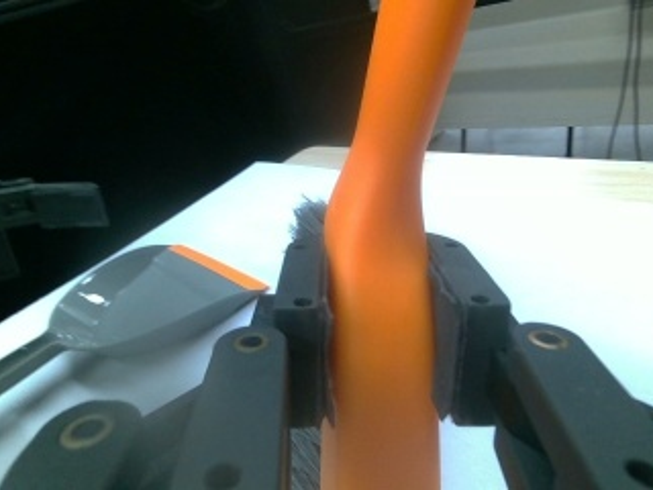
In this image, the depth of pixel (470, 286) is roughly 7.9 cm.
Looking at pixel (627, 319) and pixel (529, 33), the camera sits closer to pixel (627, 319).
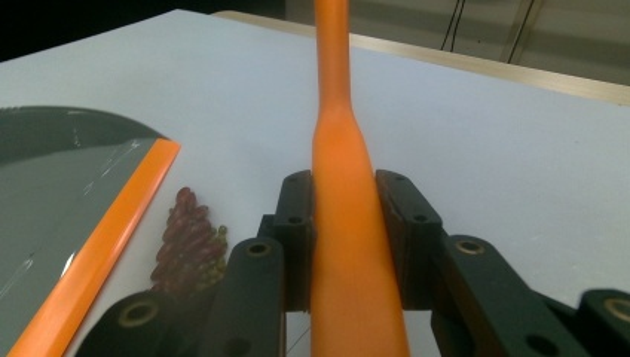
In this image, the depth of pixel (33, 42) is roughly 67.7 cm.
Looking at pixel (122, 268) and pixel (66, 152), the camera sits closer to pixel (122, 268).
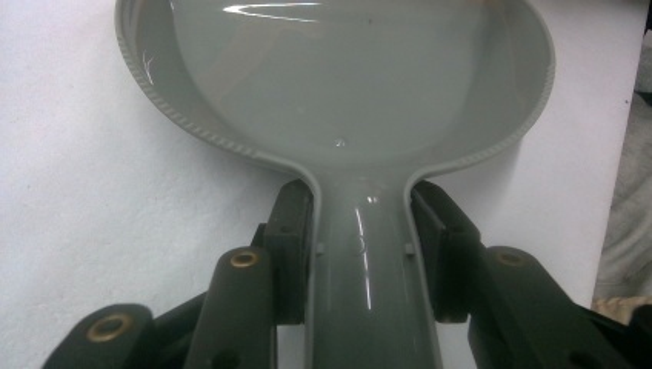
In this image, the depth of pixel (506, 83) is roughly 15.4 cm.
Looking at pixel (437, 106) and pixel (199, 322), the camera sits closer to pixel (199, 322).
